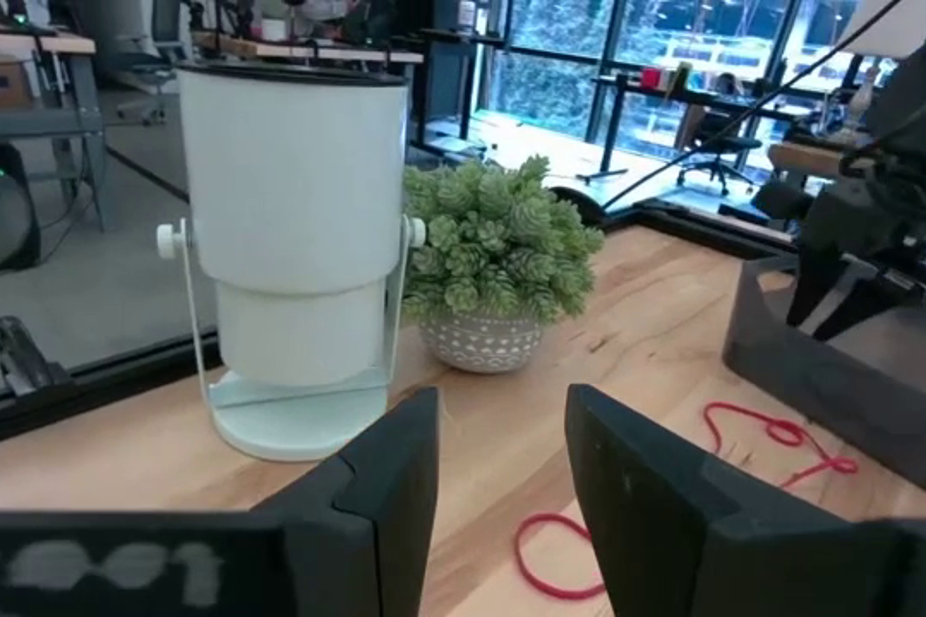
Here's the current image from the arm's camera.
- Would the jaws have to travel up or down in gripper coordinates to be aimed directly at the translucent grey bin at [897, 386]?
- down
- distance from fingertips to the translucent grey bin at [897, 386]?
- 0.346 m
